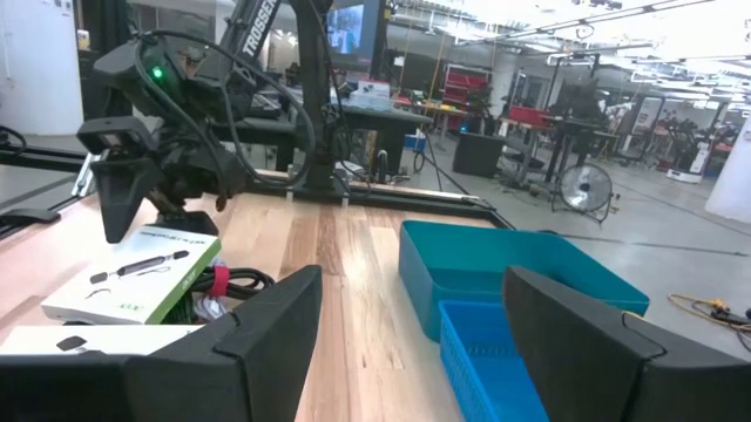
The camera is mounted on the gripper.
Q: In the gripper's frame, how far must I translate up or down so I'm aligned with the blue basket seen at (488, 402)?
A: Down by 154 mm
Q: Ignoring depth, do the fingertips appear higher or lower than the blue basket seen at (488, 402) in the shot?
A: Higher
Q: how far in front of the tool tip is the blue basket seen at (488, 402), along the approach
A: 99 mm
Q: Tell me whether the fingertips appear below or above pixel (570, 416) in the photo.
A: Above
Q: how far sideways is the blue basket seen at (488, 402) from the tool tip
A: Right by 65 mm
